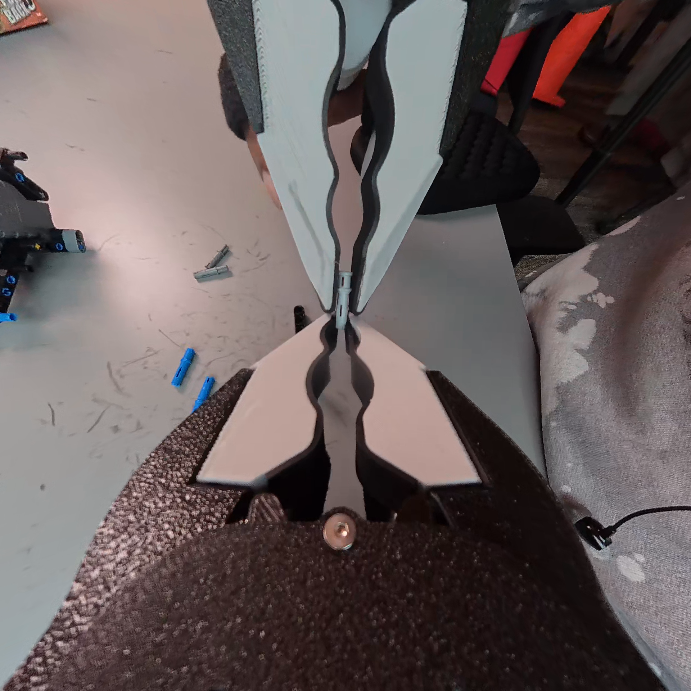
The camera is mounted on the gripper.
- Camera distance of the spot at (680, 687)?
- Around 119mm
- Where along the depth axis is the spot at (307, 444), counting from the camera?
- Around 72mm
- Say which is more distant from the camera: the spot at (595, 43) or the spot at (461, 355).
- The spot at (595, 43)
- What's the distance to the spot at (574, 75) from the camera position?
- Around 2121mm
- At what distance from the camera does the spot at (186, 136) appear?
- Around 275mm
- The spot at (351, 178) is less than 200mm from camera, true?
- No
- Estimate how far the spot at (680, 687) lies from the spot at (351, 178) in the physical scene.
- Around 362mm
